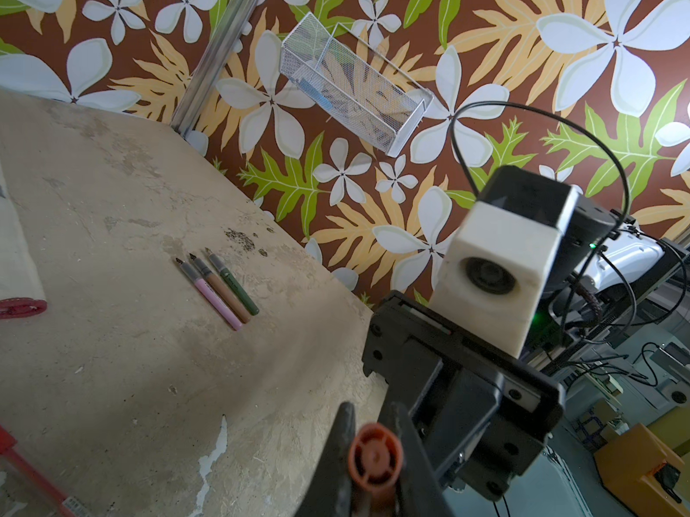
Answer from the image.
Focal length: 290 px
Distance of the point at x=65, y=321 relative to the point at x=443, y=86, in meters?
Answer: 0.670 m
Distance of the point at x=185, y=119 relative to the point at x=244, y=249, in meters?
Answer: 0.421 m
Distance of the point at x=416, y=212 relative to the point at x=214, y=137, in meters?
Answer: 0.537 m
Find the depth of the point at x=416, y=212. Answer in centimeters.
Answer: 66.6 cm
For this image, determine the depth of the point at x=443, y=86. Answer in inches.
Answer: 23.3 in
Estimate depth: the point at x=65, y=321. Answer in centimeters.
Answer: 27.4 cm
